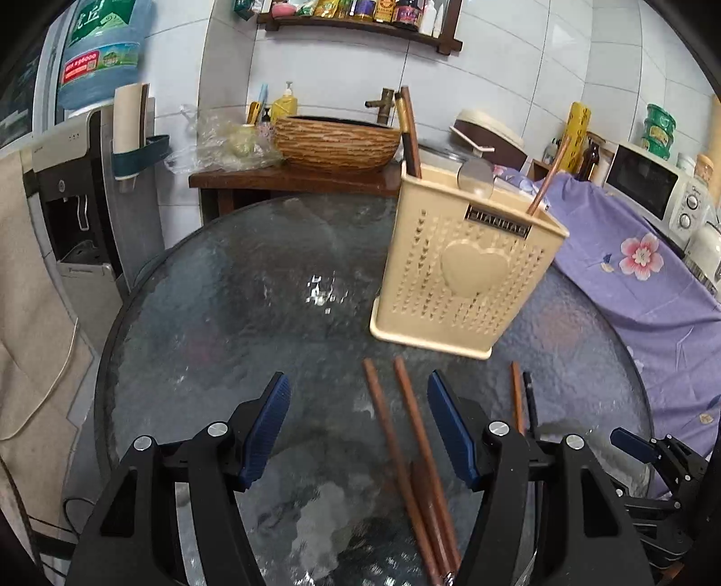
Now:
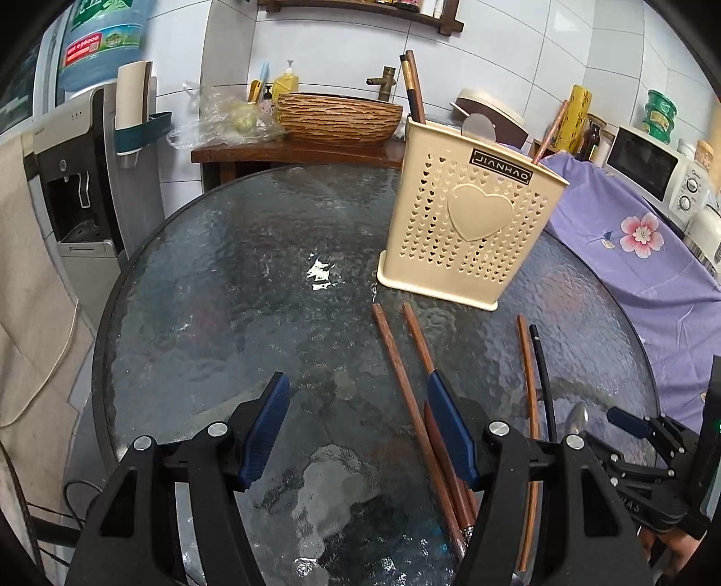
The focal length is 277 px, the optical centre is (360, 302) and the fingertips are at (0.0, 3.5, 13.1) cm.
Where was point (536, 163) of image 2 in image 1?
[534, 213]
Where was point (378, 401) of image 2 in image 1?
[368, 442]
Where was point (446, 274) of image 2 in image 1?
[439, 326]
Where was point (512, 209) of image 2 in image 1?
[507, 264]
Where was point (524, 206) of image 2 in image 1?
[520, 260]
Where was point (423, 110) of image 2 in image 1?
[418, 154]
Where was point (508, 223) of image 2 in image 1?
[503, 277]
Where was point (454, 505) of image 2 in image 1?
[434, 553]
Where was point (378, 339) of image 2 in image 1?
[369, 393]
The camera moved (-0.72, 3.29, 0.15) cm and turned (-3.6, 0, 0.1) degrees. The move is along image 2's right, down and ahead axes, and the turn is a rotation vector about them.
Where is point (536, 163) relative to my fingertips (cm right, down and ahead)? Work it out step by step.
Match in image 1: (534, 213)
Lens distortion: too large to triangulate
Depth ≈ 20.6 cm
Right of the camera ≈ 17.3 cm
Down from the camera ≈ -13.7 cm
Offset = (right, down, depth) - fingertips = (17.3, -13.7, 20.6) - (0.0, 3.5, 13.1) = (17.3, -17.2, 7.5) cm
Would closing now pinch that exact spot? no
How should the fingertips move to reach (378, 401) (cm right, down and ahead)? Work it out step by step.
Match in image 1: (368, 442)
Lens distortion: too large to triangulate
Depth ≈ 18.3 cm
Right of the camera ≈ 1.3 cm
Down from the camera ≈ 6.8 cm
Offset = (right, down, depth) - fingertips = (1.3, 6.8, 18.3) - (0.0, 3.5, 13.1) = (1.3, 3.3, 5.2) cm
Would closing now pinch that exact spot? no
